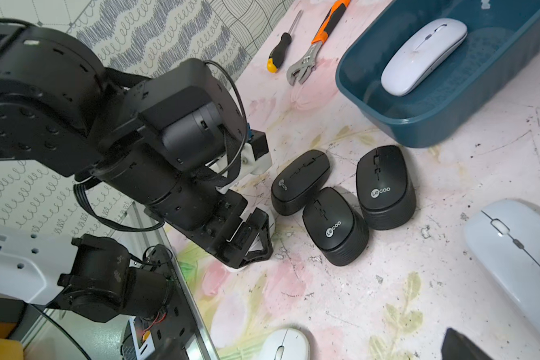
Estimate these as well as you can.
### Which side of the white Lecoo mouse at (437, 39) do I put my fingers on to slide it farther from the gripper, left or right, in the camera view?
Left.

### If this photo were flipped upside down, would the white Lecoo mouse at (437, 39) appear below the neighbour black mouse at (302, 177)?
Yes.

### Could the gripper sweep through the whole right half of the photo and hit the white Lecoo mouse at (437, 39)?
Yes.

